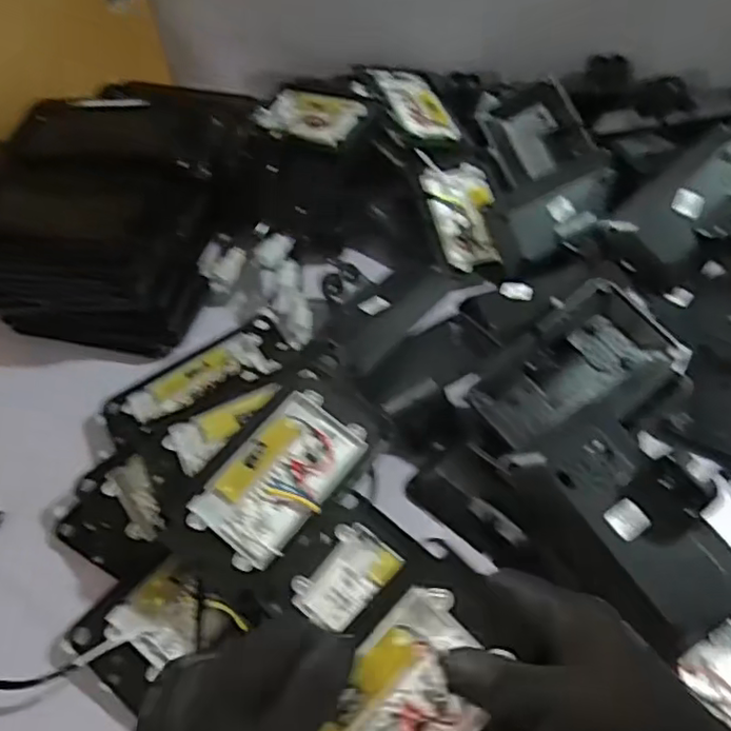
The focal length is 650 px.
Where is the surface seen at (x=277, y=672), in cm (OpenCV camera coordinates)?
(-3.8, 13.3, 28.1)

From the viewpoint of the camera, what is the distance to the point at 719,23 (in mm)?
796

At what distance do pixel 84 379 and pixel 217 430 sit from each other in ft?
0.635

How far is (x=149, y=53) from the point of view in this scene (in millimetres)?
869

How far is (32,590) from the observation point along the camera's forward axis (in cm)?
46.3

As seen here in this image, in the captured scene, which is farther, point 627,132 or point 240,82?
point 240,82

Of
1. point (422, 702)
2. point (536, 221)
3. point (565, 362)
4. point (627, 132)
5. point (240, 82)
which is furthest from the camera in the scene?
point (240, 82)

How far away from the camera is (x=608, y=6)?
2.863ft

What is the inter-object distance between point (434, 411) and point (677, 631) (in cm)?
21.7

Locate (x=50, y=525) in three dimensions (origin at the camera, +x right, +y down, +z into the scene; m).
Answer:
(-0.234, 0.118, 0.482)

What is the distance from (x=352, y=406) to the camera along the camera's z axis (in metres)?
0.463

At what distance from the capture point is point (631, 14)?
858mm

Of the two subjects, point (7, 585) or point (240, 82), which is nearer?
point (7, 585)

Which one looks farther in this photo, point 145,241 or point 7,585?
point 145,241

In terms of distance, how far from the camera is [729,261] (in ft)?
2.046

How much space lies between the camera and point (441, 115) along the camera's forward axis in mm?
731

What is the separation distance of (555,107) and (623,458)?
0.438 metres

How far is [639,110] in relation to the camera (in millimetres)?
688

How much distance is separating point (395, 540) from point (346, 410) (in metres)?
0.100

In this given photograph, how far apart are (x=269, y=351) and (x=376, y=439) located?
137 millimetres

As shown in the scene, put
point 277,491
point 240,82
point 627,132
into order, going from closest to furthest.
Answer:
point 277,491, point 627,132, point 240,82

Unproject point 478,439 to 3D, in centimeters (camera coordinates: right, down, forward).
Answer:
(8.3, 5.5, 47.8)

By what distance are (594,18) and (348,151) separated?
456 mm
